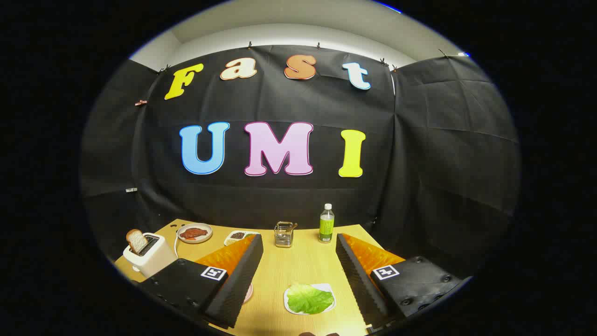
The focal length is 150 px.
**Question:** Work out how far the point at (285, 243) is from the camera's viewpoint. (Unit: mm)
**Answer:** Approx. 596 millimetres

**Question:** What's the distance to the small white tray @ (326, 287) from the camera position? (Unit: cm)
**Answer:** Approx. 34.1 centimetres

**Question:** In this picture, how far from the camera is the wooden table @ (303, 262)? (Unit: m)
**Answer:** Approx. 0.493 metres

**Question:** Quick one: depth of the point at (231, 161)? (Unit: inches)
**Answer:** Approx. 30.2 inches

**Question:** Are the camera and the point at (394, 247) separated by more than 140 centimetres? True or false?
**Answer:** False

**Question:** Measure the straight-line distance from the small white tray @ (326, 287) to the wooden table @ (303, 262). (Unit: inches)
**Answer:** Approx. 6.6 inches

